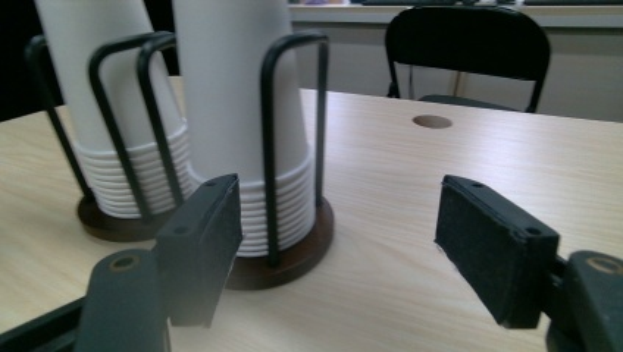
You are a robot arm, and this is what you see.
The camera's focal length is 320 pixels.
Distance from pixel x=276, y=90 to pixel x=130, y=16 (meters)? 0.108
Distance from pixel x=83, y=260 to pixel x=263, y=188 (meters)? 0.139
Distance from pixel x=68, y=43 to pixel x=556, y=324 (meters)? 0.240
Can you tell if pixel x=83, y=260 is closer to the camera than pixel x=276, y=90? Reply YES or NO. NO
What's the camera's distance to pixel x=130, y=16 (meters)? 0.186
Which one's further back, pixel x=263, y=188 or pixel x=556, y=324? pixel x=263, y=188
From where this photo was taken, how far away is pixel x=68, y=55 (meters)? 0.179
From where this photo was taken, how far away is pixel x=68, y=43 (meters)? 0.176
